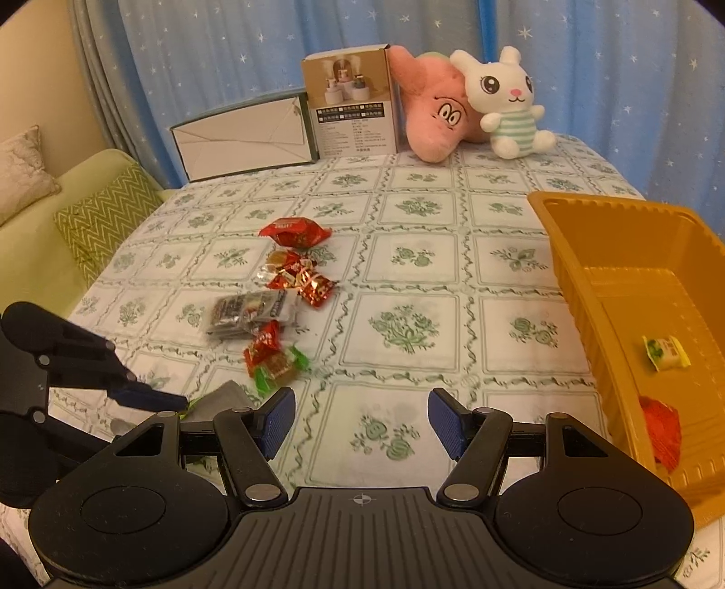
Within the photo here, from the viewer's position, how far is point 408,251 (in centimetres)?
32.2

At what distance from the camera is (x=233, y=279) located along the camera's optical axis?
13.20 inches

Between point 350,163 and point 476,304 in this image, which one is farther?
point 350,163

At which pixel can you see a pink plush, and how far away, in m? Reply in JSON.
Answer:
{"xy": [431, 113], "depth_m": 0.449}

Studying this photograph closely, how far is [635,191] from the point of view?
0.356 metres

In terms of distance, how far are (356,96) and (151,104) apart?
1066 millimetres

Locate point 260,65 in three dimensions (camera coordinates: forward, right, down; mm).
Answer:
(724, -279, -688)

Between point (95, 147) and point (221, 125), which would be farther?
point (95, 147)

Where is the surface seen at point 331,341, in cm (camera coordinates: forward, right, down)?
(25.8, -2.2, 2.1)

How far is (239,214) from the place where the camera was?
434mm

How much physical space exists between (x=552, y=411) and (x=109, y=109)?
1.744m

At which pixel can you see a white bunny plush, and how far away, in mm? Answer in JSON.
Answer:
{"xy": [508, 104], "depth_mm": 396}

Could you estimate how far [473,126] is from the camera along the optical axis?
47.6cm

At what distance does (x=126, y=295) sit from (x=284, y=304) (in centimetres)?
24.9

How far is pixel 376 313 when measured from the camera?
0.891 ft

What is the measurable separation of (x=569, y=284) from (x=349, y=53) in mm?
452

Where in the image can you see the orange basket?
(585,272)

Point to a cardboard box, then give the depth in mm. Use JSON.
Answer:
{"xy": [349, 100], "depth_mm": 463}

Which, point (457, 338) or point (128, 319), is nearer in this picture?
point (457, 338)

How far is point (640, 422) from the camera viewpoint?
11.0cm

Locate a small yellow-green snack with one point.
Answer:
(666,354)

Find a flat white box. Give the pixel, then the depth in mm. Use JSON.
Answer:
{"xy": [245, 136], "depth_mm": 509}

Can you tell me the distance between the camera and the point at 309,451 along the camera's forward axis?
0.650 ft
